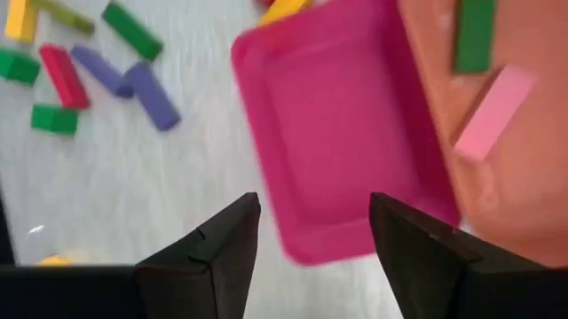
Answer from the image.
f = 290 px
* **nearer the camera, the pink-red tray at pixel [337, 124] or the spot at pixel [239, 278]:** The spot at pixel [239, 278]
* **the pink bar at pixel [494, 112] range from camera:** 0.227 m
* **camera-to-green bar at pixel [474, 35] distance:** 0.231 m
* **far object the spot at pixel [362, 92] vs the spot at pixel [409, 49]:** The spot at pixel [362, 92]
